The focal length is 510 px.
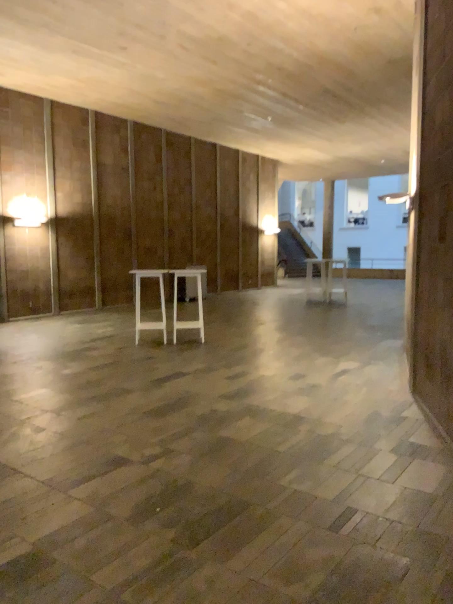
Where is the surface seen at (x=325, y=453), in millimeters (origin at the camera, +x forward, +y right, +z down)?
(3775, 732, 1140)

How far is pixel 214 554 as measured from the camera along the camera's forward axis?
101 inches

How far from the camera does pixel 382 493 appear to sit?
125 inches

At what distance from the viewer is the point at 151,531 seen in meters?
2.78

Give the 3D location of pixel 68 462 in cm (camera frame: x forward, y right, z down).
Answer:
(364, -114, 117)

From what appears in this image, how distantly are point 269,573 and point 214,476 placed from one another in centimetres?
104

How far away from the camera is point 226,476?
3.41 m

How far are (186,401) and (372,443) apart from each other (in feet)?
6.11

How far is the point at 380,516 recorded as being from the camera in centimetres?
291

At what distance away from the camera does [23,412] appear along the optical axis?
15.4ft

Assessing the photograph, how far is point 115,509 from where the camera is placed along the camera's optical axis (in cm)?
299

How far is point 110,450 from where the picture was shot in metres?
3.83

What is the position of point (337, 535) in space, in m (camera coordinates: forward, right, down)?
(2.73, 0.59, 1.27)

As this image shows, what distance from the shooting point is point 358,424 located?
170 inches
